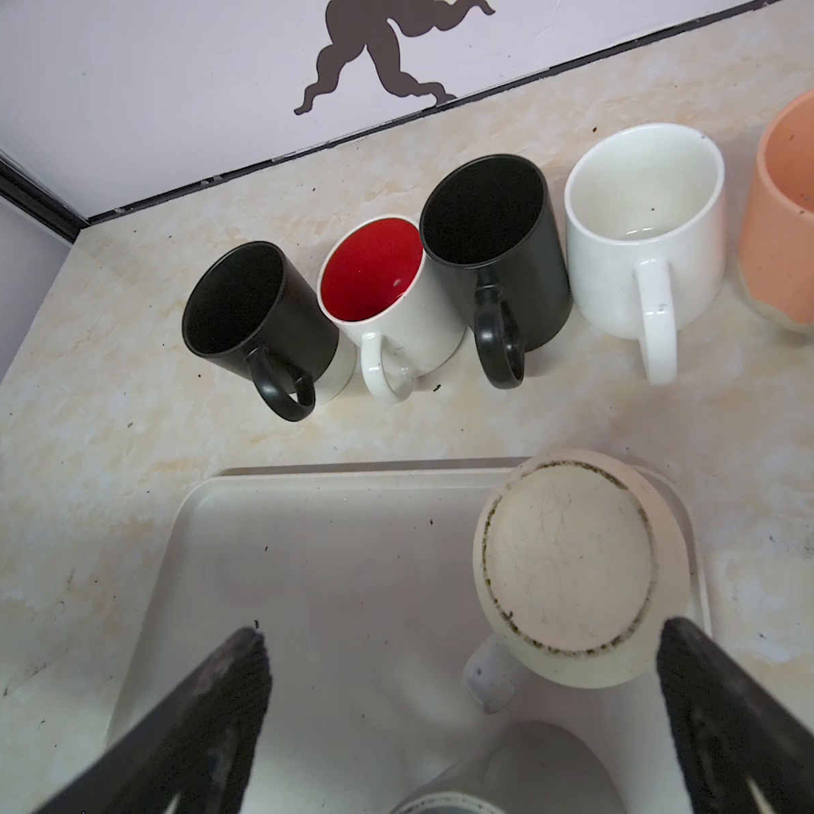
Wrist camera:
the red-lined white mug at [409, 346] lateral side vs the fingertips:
left
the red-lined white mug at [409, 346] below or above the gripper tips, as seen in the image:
above
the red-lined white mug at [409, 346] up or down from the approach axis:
down
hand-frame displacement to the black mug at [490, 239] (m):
right: 0.025, up: 0.030, forward: 0.268
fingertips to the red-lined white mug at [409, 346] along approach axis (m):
0.227
